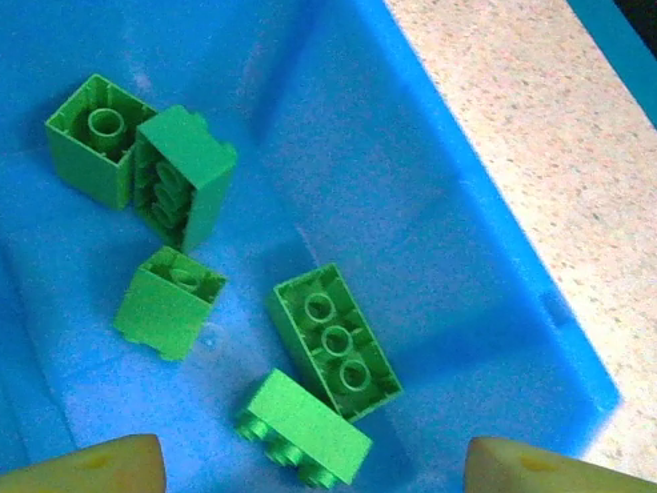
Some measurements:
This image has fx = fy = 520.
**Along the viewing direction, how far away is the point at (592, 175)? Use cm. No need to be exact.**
about 36 centimeters

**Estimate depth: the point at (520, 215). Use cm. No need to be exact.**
about 32 centimeters

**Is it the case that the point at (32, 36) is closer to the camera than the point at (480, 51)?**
yes

